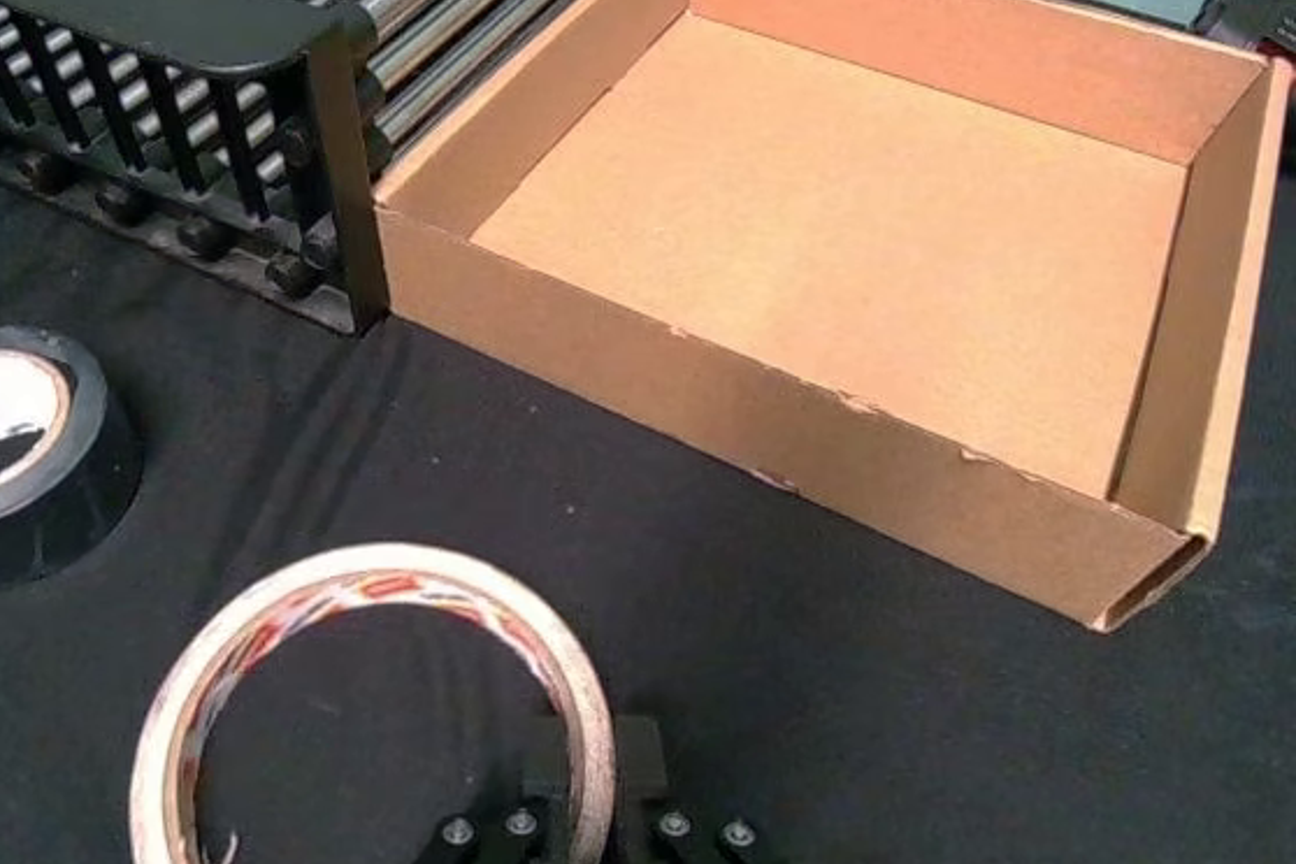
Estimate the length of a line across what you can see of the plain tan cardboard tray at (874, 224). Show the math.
True size ≈ 20.2 cm
Edges: (442, 123), (1243, 362)
Size in the image = √((1243 − 442)² + (362 − 123)²) = 836 px
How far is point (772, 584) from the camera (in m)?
0.210
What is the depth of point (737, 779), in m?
0.184
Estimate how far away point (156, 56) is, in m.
0.182
